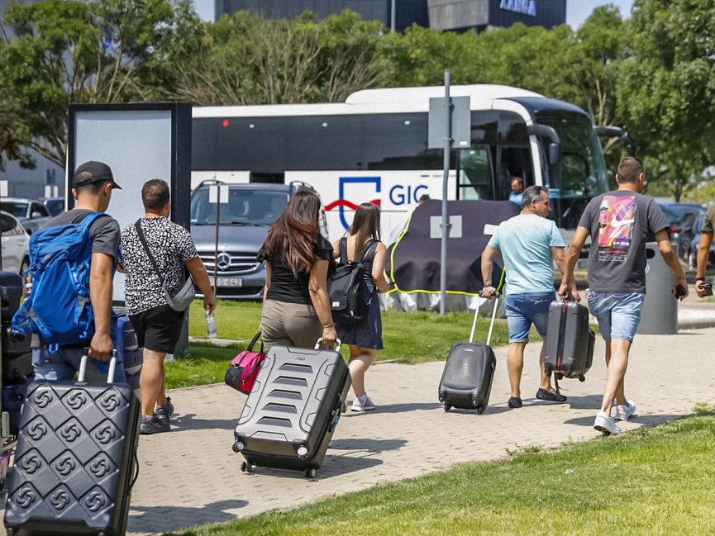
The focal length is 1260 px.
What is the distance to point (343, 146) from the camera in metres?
27.7

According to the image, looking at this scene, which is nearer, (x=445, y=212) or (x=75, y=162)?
(x=75, y=162)

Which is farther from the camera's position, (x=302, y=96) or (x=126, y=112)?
(x=302, y=96)

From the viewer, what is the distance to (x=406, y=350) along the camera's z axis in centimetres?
1426

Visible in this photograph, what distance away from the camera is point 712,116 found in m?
30.5

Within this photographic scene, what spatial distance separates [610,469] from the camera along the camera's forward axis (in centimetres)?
741

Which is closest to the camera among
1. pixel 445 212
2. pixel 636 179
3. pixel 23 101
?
pixel 636 179

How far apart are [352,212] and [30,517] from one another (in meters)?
22.1

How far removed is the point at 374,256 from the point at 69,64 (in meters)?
45.6

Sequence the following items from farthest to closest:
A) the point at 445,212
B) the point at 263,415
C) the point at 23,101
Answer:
1. the point at 23,101
2. the point at 445,212
3. the point at 263,415

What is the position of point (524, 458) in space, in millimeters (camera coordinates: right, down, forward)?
(1063, 1217, 8064)

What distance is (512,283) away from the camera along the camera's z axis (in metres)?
10.3

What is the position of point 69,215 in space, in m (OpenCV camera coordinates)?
(-1.58, -0.29, 6.88)

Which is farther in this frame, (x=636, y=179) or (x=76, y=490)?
(x=636, y=179)

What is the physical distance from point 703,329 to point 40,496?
1414cm

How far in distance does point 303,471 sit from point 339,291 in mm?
2136

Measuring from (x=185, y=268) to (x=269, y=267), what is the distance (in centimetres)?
59

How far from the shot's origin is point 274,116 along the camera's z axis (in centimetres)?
2836

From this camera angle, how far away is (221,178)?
28738 millimetres

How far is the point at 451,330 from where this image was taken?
16.2m

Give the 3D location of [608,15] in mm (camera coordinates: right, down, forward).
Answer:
(11242, -11323, 57069)

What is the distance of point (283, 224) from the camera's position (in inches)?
325

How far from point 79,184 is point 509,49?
5520cm
